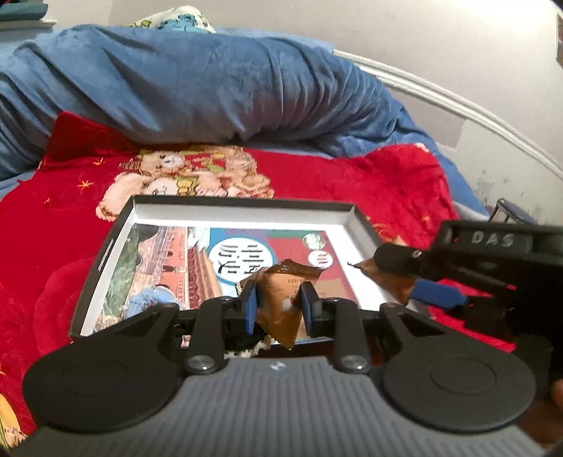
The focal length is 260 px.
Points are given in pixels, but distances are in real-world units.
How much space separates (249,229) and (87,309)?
222 millimetres

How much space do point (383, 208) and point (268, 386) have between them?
46.9 cm

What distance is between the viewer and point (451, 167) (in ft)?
2.028

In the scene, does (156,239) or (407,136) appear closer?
(156,239)

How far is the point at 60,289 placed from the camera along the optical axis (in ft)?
0.655

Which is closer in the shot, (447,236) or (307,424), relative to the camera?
(307,424)

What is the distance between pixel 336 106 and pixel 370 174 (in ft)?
0.660

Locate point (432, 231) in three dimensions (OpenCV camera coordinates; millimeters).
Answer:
(287, 14, 429)

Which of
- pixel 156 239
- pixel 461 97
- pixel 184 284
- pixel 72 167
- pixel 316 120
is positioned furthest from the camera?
pixel 461 97

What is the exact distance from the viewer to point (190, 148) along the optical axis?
0.569 meters

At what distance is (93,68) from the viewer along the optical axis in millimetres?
363

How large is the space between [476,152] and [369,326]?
4.815ft

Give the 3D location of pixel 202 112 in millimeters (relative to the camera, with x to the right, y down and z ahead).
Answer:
(-160, -232, 499)

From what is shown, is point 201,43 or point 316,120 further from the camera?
point 316,120

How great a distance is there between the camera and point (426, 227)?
1.441ft

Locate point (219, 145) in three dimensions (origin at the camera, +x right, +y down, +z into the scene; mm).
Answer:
(-142, -188, 605)

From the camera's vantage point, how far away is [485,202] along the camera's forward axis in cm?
119.9

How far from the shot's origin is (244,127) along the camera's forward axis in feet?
1.916

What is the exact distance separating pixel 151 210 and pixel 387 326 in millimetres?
324

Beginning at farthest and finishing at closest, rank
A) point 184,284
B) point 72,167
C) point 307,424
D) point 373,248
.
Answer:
point 72,167 > point 373,248 > point 184,284 > point 307,424

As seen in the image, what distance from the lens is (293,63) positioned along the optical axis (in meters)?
0.522

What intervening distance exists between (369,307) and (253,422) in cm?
25.1

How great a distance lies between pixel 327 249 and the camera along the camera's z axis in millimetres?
337
